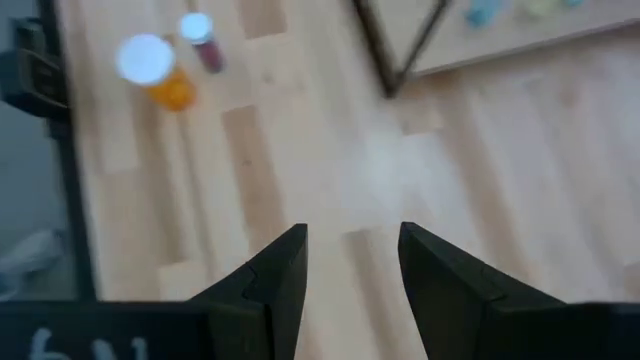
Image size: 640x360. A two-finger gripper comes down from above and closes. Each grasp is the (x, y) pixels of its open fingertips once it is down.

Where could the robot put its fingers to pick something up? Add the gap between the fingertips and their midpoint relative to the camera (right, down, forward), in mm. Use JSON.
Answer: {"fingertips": [[131, 99], [190, 55]], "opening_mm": 66, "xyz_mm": [-151, -94, 295]}

